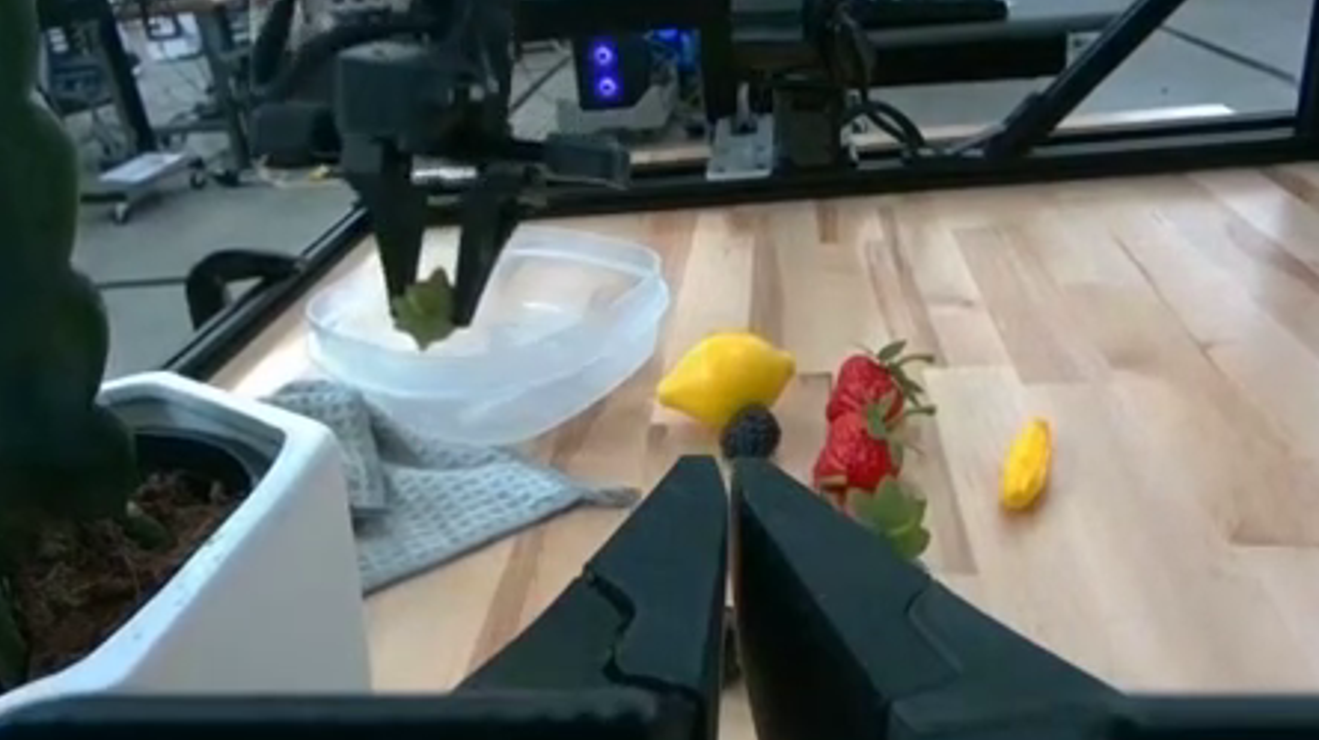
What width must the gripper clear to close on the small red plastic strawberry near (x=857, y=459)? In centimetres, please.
3.4 cm
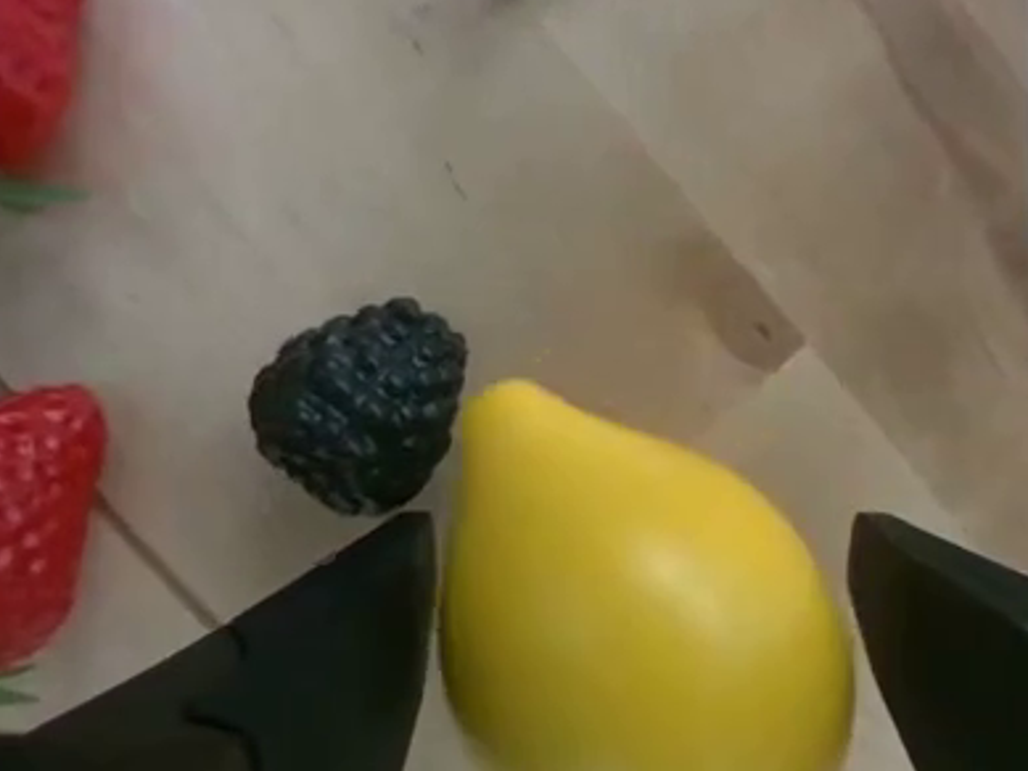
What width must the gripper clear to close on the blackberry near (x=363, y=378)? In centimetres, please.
2.3 cm
